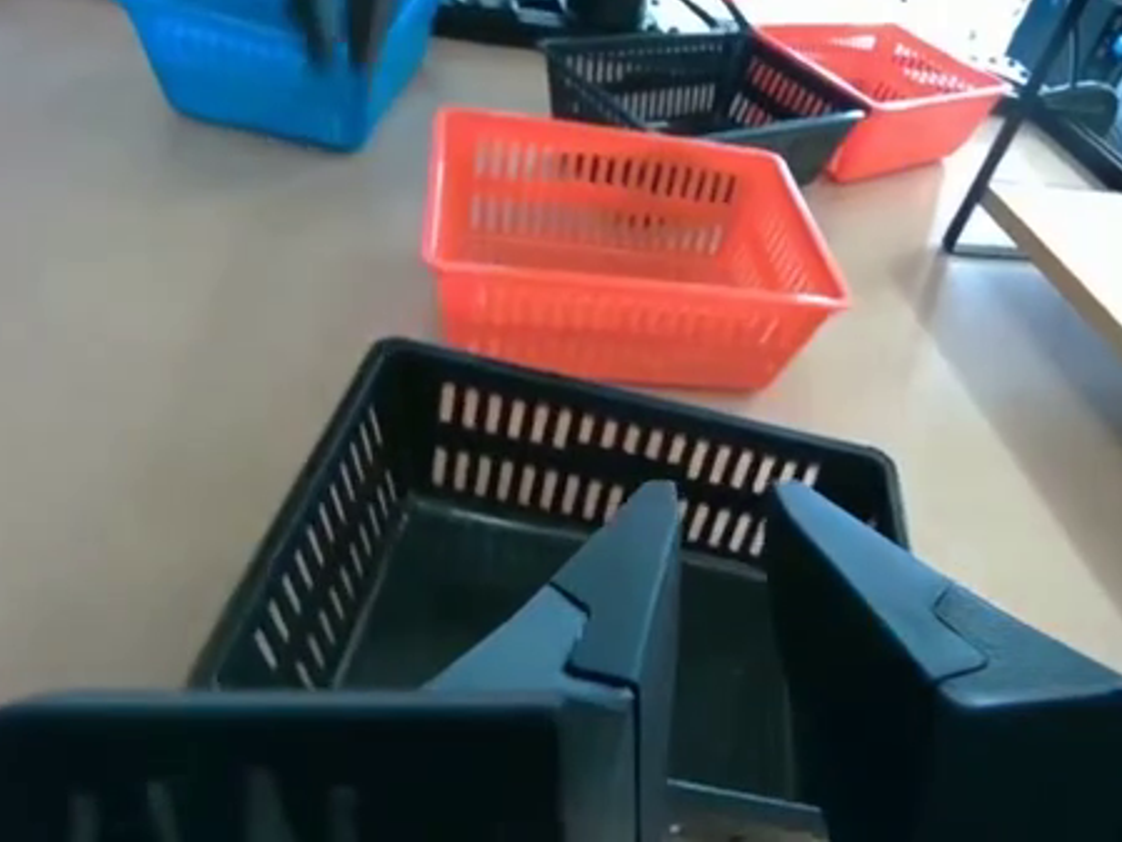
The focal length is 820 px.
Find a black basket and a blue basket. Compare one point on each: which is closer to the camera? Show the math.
Black basket: at (720, 88), depth ≈ 52.5 cm
Blue basket: at (221, 41), depth ≈ 35.9 cm
Compare the depths: 35.9 < 52.5
Closer: blue basket
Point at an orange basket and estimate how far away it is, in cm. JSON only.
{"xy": [625, 251], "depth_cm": 39.8}
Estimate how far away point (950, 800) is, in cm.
6.0
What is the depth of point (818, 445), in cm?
25.0
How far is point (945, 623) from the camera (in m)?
0.069
